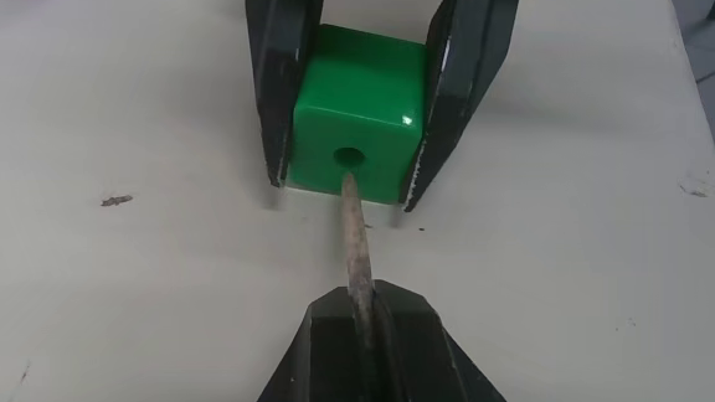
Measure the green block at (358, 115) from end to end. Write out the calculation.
Physical size ~ 3.4 cm
Edges: (348, 170), (375, 35)
Apparent size = sqrt((375 - 348)**2 + (170 - 35)**2) = 138 px
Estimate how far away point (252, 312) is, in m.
0.11
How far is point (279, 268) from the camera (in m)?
0.12
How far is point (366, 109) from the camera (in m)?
0.11
